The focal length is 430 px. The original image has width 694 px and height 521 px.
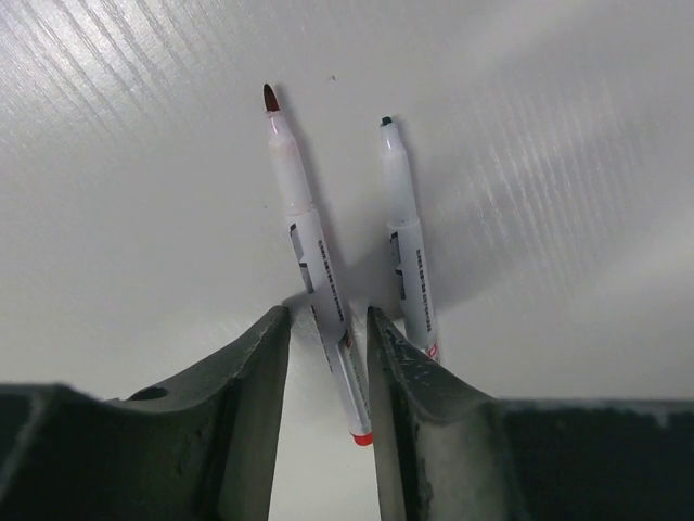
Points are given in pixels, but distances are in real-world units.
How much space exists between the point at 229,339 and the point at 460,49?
0.12 metres

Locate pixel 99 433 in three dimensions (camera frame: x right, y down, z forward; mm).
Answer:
(-24, 16, 40)

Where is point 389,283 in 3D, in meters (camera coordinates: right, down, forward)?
(0.015, 0.007, 0.141)

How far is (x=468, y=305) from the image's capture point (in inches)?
5.71

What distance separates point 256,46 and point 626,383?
0.17 m

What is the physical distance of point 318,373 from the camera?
0.16 meters

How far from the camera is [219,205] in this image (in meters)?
0.13

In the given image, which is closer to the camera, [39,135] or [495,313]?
[39,135]

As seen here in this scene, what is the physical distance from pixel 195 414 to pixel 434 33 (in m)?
0.10

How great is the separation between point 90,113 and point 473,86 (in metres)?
0.11

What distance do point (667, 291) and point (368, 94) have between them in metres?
0.12

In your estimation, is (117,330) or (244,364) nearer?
(244,364)

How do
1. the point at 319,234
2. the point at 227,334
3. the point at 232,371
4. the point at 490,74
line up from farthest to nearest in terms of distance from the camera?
1. the point at 227,334
2. the point at 319,234
3. the point at 490,74
4. the point at 232,371

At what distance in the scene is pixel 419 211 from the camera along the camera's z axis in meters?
0.13

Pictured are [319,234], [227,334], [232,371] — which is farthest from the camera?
[227,334]

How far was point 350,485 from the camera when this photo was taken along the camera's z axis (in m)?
0.19

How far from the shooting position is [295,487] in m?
0.19

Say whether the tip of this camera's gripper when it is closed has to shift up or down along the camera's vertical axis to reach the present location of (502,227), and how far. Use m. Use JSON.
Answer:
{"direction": "up", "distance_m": 0.030}

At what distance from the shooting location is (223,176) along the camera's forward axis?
0.13 metres

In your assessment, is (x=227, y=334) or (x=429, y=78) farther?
(x=227, y=334)

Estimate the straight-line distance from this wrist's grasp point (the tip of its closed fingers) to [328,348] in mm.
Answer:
14

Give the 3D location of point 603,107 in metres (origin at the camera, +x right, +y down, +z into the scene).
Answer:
(0.071, -0.043, 0.115)

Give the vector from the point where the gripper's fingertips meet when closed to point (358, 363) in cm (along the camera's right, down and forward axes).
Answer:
(0.3, 1.8, 0.7)

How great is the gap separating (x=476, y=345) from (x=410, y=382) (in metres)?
0.07

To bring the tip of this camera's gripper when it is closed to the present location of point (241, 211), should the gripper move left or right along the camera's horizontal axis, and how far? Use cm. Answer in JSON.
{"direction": "left", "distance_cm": 3.3}

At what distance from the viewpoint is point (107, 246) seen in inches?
5.39

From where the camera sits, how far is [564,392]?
6.42 inches
